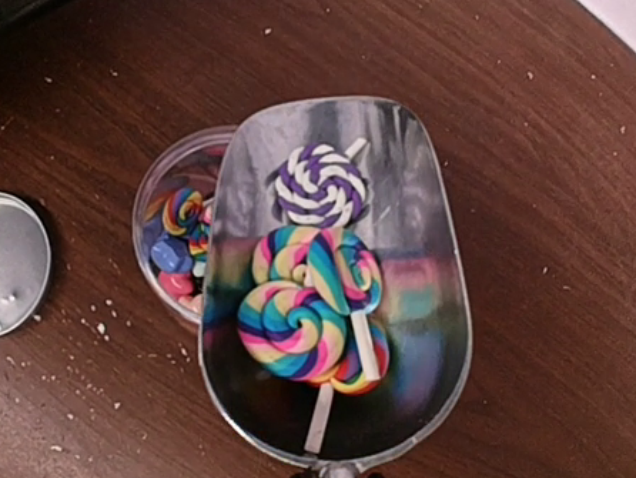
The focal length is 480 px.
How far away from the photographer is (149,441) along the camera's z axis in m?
0.243

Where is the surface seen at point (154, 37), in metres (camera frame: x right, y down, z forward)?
(-0.116, -0.141, 0.308)

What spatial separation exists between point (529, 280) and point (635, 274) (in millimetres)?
120

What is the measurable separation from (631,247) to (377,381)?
35.2 centimetres

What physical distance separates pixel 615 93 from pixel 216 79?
376 mm

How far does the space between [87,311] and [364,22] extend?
0.285 m

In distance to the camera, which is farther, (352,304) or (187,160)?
(187,160)

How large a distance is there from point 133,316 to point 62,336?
0.147 ft

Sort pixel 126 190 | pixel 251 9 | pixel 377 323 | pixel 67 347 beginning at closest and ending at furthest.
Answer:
pixel 377 323 < pixel 67 347 < pixel 126 190 < pixel 251 9

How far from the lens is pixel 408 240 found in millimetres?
122

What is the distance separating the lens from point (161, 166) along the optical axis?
193mm

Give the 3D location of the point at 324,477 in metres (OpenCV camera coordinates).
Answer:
(0.001, 0.043, 0.080)

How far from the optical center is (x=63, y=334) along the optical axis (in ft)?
0.811

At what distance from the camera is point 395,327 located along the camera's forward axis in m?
0.116

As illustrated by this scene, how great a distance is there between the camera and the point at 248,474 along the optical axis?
0.819 feet

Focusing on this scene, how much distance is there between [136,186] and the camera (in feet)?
0.917

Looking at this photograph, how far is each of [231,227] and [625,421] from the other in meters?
0.357

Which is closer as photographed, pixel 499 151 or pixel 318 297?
pixel 318 297

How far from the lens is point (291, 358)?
10.9 cm

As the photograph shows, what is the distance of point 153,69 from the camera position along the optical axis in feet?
0.990

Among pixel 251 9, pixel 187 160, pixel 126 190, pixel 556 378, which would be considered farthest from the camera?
pixel 251 9

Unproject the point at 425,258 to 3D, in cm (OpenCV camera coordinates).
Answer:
(2.6, 0.5, 11.6)

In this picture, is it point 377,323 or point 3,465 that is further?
point 3,465
